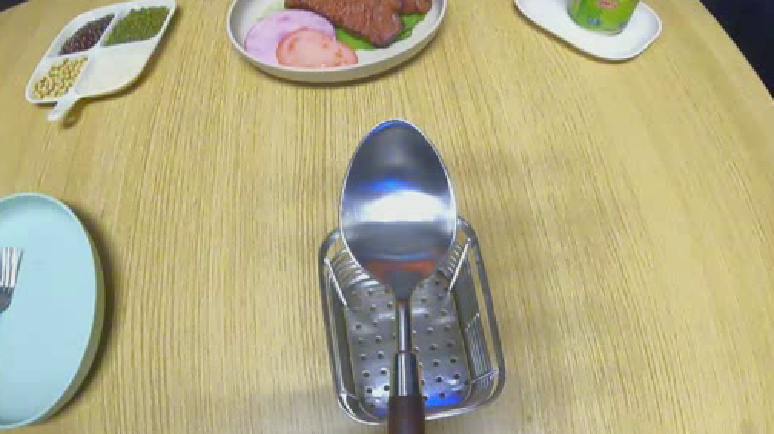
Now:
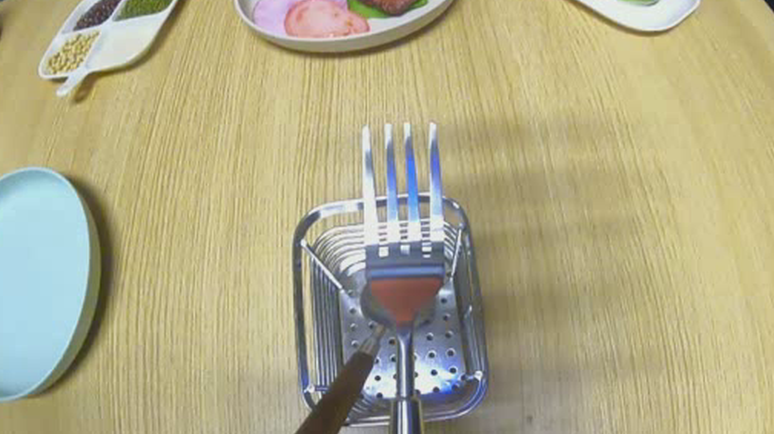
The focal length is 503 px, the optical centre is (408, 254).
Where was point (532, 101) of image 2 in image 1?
[512, 127]
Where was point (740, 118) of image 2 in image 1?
[702, 138]
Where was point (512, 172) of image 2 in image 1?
[496, 193]
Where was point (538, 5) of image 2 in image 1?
[514, 36]
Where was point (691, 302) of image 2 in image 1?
[666, 307]
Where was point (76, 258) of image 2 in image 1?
[79, 283]
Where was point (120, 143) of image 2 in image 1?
[114, 169]
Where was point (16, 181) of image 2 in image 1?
[10, 206]
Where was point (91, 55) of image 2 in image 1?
[80, 81]
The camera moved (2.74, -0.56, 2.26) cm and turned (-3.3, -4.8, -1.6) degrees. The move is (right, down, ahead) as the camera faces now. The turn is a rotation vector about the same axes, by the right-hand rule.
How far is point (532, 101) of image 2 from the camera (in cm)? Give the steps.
Same point in image 1: (512, 127)
Lens distortion: too large to triangulate
Depth by eye ≈ 34.8 cm
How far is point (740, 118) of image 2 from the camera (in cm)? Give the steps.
Same point in image 1: (702, 138)
Lens distortion: too large to triangulate
Depth by eye ≈ 33.4 cm
